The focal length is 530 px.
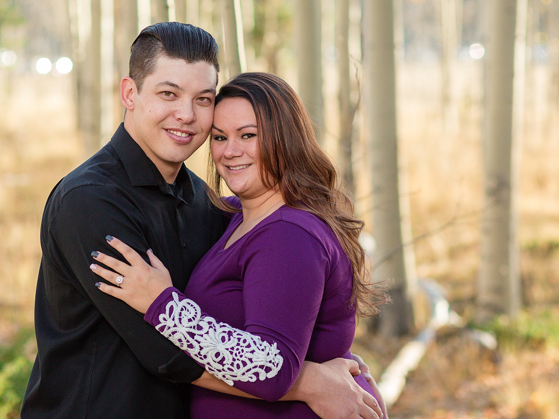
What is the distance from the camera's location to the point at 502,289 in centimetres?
611

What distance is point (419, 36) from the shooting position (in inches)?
1563

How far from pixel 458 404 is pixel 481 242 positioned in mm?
2052

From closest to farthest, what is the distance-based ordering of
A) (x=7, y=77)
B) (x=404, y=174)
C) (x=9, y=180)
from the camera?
(x=404, y=174) < (x=9, y=180) < (x=7, y=77)

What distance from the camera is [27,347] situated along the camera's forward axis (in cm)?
530

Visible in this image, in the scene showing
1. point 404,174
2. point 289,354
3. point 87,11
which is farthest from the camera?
point 87,11

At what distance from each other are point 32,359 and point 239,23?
3.75 m

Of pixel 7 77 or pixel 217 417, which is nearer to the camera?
pixel 217 417

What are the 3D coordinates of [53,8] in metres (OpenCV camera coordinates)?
(-11.28, -10.02, 26.40)

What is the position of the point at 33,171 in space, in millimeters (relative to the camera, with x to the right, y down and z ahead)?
(-5719, -888, 12294)

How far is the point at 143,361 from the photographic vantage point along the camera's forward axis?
1.82 metres

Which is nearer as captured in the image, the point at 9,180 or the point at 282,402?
the point at 282,402

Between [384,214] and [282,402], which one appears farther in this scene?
[384,214]

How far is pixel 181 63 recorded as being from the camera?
213cm

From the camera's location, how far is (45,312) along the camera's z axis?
6.67 feet

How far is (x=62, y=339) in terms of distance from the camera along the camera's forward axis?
1924 millimetres

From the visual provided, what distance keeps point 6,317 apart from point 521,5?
23.0 feet

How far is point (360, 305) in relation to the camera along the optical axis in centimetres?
232

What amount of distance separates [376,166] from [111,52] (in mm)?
3788

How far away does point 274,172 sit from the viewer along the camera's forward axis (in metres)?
2.12

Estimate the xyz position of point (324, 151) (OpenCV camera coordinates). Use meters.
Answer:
(0.20, -0.26, 2.38)

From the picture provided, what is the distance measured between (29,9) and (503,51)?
110 feet

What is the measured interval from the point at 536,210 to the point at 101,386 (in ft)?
32.6
